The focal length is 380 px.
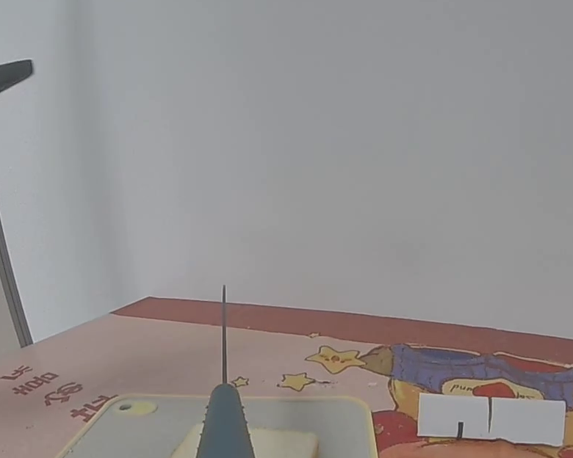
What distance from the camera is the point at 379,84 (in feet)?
1.736

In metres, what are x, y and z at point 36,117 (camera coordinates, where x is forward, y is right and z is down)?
(0.911, -0.636, -0.337)

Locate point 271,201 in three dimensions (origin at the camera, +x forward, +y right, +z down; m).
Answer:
(0.626, -0.023, -0.044)

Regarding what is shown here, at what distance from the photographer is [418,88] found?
50.6cm

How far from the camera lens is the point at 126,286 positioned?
82.5 cm

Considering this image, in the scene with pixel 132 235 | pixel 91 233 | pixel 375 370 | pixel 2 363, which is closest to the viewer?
pixel 375 370

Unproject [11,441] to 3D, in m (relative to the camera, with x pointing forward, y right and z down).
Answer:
(0.264, -0.261, 0.186)

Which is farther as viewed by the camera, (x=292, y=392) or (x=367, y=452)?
(x=292, y=392)

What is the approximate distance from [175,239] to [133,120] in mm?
258

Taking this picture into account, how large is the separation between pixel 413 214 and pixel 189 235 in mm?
399

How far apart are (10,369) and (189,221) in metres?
0.404

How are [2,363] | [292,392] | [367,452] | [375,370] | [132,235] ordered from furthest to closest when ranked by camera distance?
[132,235]
[2,363]
[375,370]
[292,392]
[367,452]

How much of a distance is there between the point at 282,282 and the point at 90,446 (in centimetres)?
41.8

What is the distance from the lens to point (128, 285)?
823 mm

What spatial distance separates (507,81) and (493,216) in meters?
0.167

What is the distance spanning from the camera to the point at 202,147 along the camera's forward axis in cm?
67.6

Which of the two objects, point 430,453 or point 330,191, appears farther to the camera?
point 330,191

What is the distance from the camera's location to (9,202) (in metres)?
1.058

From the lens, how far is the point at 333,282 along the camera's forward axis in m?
0.589

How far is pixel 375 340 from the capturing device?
467 millimetres

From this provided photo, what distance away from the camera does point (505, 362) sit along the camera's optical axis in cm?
37.9

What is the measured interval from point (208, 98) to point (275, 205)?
219mm
